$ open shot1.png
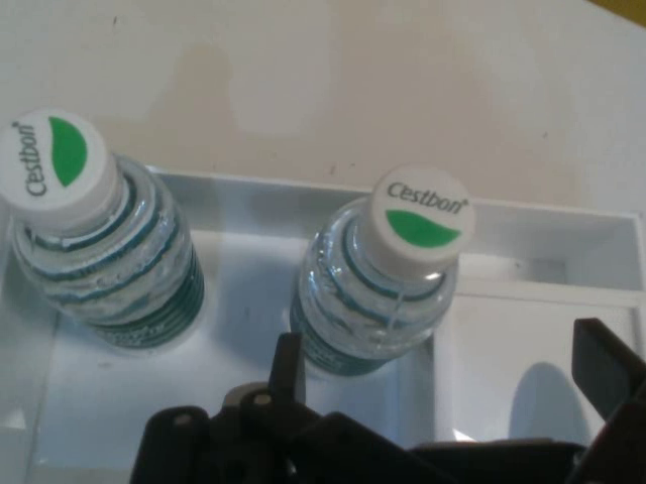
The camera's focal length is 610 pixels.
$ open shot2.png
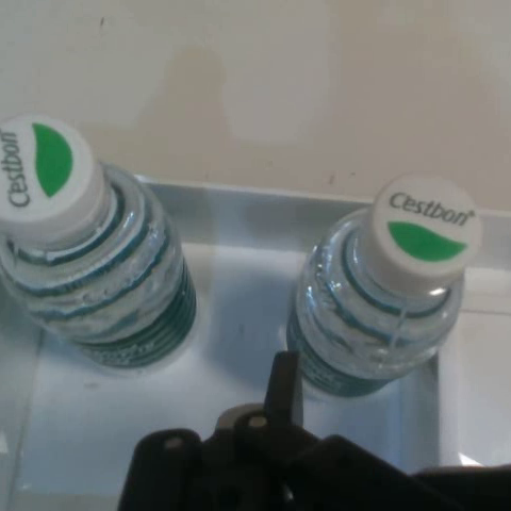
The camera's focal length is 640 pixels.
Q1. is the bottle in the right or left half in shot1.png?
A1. left

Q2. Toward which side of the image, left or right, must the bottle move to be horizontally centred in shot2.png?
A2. right

